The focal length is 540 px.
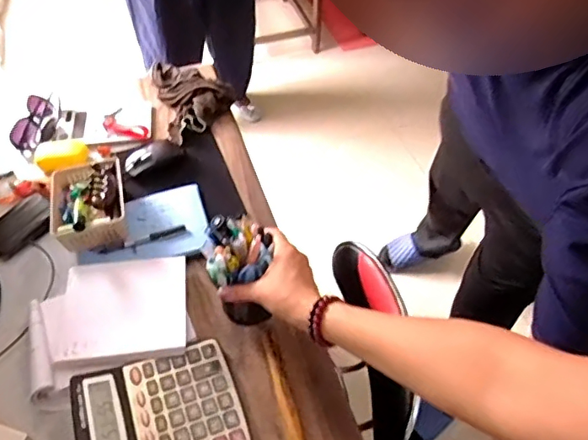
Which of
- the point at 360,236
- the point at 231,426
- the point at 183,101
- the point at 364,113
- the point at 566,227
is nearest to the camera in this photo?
the point at 566,227

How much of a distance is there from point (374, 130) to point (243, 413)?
1749 millimetres

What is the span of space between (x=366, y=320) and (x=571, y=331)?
178mm

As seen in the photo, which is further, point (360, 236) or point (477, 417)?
point (360, 236)

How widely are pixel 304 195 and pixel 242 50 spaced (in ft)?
2.136

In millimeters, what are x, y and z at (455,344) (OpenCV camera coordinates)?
(133, 103, 467)

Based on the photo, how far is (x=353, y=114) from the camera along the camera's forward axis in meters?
2.275

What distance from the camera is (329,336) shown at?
1.919ft

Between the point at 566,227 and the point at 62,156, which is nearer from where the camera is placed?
the point at 566,227

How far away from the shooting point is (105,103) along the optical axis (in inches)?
83.65

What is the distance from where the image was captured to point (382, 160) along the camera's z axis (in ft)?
6.118

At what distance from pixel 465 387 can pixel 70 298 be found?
57.0cm

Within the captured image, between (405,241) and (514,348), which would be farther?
(405,241)

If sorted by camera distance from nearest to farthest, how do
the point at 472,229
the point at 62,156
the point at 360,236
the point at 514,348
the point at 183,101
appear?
the point at 514,348
the point at 62,156
the point at 183,101
the point at 472,229
the point at 360,236

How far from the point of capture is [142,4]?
1.715m

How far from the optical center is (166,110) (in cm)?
110.4

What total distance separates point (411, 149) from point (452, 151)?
1177mm

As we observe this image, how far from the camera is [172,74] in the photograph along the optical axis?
112.6 cm

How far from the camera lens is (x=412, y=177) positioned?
1850 millimetres

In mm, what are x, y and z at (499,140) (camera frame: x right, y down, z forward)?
(240, -94, 644)

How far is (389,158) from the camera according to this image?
6.142 ft

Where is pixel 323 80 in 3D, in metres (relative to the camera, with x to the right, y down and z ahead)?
(0.117, -0.571, 2.184)

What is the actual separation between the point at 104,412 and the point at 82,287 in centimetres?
19.7
